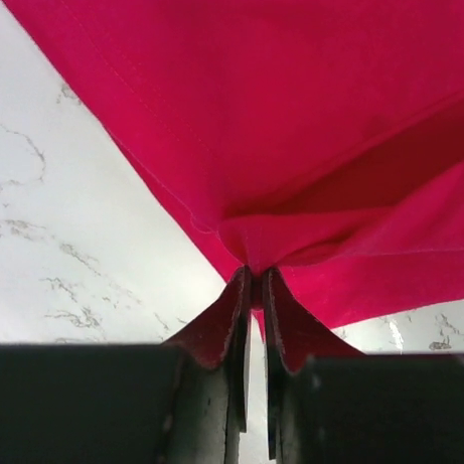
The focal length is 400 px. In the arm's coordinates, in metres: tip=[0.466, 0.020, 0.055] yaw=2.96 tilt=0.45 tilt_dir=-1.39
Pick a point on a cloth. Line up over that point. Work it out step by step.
Cloth: pixel (366, 137)
Where the gripper would land: (261, 258)
Error right in the image ~ 0.037 m
Error up in the image ~ 0.046 m
Image right, in the arm's axes = (cos(yaw), sin(yaw)) = (cos(2.96), sin(2.96)) = (-0.984, 0.181)
Image up, in the arm's axes = (-sin(yaw), cos(yaw)) = (-0.181, -0.984)
Move = error right * image right + error up * image up = 0.037 * (-0.984, 0.181) + 0.046 * (-0.181, -0.984) = (-0.045, -0.039) m
Target = tip + move = (0.466, 0.020) + (-0.045, -0.039) = (0.421, -0.019) m
Length of the move = sqrt((-0.045)**2 + (-0.039)**2) = 0.060 m
Lined up before the move (within 0.02 m)? 0.060 >= 0.02, so no
